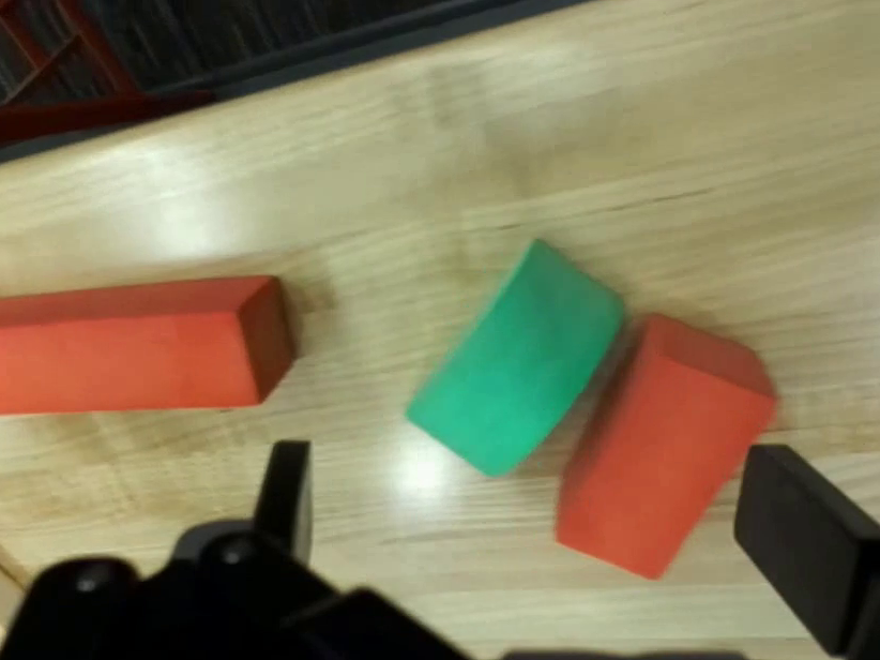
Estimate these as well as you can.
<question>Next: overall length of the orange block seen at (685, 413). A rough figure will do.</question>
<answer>close to 3 inches</answer>
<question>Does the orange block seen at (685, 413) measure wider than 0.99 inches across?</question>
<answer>Yep</answer>
